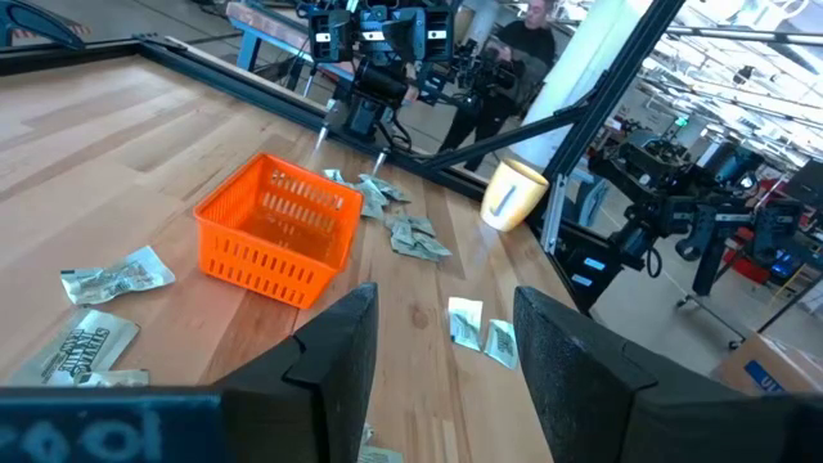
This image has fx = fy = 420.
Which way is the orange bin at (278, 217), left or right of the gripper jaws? left
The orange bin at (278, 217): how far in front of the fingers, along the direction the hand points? around 314 millimeters
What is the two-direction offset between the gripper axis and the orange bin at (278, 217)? 152 millimeters to the left, 74 millimeters down
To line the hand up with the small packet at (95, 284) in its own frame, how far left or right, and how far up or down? 221 millimeters to the left, 68 millimeters down
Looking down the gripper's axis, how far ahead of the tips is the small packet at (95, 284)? around 147 millimeters
